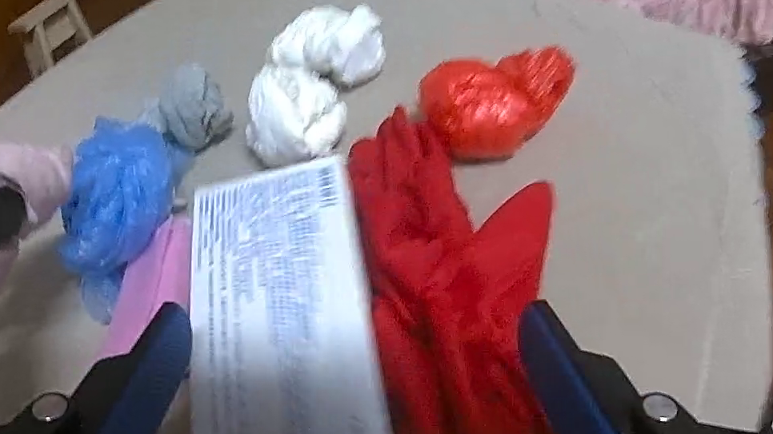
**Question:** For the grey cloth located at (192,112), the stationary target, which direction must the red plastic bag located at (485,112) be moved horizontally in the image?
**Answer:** left

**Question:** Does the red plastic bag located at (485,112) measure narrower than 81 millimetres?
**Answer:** yes

